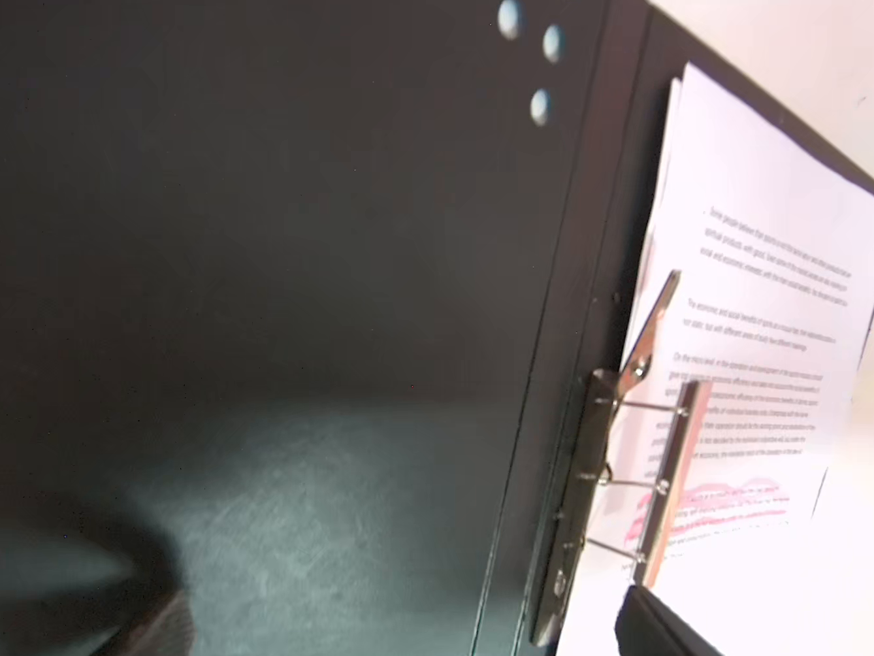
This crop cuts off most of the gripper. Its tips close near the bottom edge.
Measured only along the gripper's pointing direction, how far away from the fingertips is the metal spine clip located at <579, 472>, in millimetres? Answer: about 65 mm
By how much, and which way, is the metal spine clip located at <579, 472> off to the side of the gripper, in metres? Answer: right: 0.069 m
